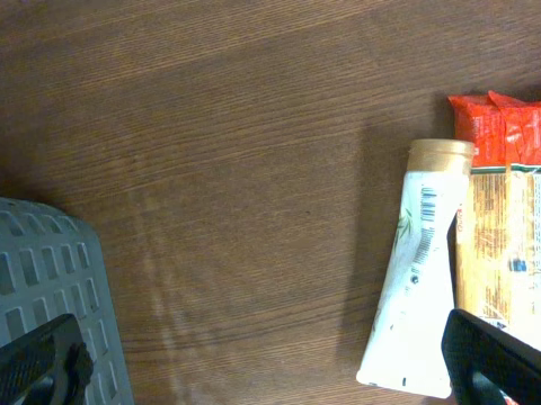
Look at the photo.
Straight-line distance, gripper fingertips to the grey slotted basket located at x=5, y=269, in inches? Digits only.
7.9
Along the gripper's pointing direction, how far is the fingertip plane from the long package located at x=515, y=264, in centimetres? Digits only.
16.5
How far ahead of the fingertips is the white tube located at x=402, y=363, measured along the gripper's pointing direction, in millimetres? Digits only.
146
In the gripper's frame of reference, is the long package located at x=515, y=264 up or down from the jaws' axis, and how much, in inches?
down 3.8
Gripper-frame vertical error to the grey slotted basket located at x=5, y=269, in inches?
down 2.4
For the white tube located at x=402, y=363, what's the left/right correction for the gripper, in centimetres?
right 11.7
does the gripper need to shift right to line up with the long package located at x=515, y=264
yes
